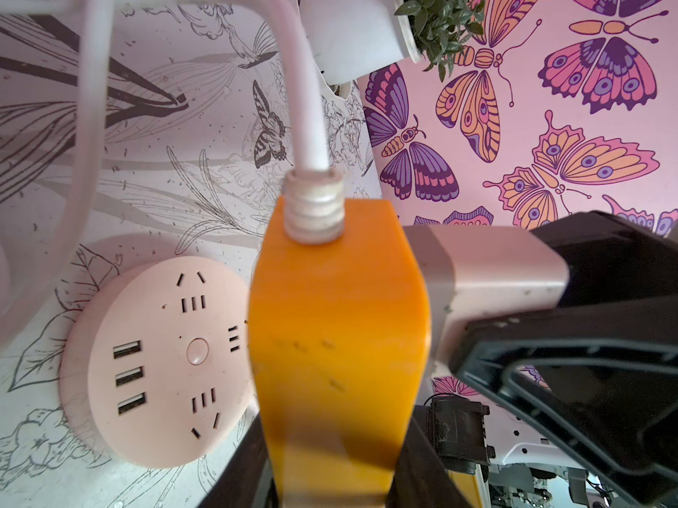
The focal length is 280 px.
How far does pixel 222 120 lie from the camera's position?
0.244 meters

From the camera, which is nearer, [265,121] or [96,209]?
[96,209]

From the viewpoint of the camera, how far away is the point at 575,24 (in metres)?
0.467

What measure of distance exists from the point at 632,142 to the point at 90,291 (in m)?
0.735

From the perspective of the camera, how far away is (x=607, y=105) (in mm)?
480

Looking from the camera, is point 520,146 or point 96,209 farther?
point 520,146

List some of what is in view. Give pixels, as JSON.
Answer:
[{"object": "white cord", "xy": [308, 109]}, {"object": "orange power strip", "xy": [338, 330]}]

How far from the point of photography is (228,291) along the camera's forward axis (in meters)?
0.191

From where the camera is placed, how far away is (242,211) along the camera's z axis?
0.251 metres

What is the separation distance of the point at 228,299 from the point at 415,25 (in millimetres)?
342

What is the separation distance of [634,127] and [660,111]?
3.4 centimetres

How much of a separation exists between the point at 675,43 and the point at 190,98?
0.689 meters

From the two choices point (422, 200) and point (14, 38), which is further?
point (422, 200)

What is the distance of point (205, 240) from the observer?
21.5 cm

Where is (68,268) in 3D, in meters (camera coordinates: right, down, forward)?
(-0.137, 0.007, 0.143)

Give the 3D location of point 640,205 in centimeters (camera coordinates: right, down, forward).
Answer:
(52.7, -8.0, 50.3)

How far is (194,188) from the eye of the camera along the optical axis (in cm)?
21.2

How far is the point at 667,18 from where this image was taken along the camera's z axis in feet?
1.408
